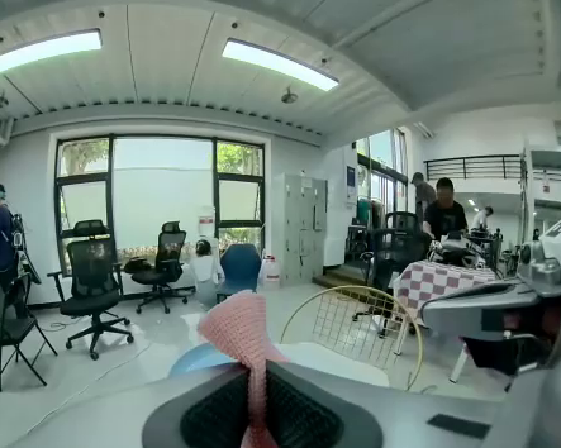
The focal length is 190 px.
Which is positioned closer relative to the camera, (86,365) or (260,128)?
(86,365)

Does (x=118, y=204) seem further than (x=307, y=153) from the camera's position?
No

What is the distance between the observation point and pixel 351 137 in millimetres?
3346

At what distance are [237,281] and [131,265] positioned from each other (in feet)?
5.42

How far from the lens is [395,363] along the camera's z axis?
1.17m

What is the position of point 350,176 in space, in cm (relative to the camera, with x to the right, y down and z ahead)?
(158.1, -110.6, 439.5)

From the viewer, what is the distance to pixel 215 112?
2.79m

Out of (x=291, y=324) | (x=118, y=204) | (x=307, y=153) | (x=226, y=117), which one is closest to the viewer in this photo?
(x=291, y=324)

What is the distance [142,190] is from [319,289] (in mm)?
3174

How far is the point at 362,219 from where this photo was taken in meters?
4.45

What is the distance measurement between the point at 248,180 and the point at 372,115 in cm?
230.9

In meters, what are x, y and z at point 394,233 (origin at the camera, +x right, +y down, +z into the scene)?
(0.976, 0.050, 1.564)

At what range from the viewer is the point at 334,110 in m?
2.97

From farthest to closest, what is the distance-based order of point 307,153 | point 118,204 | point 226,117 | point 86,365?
point 307,153, point 226,117, point 118,204, point 86,365

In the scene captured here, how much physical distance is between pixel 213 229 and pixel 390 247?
2.14 m

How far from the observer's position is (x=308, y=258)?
3.19 m

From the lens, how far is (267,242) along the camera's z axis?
338.2cm

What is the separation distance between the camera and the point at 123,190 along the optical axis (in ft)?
7.79

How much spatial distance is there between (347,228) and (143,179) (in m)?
3.64

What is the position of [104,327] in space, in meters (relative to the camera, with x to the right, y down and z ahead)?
(-1.560, 0.849, 1.107)

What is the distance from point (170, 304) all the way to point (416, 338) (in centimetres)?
281.6

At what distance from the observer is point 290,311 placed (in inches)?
82.87
